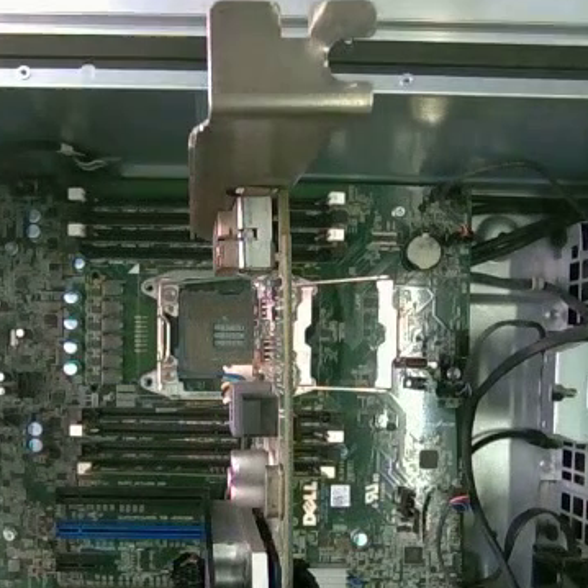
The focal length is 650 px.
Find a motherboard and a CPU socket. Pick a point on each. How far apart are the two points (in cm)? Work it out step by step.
Motherboard: pixel (105, 443), depth ≈ 37.8 cm
CPU socket: pixel (207, 316), depth ≈ 37.8 cm
Offset in the image plane ≈ 9.5 cm
Depth offset = 37.8 − 37.8 = 0.0 cm
Distance = √(offset in the image plane² + depth offset²) = √(9.5² + 0.0²) = 9.5 cm
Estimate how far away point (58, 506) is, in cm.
38.4
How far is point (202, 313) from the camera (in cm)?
37.8
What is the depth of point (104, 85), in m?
0.230
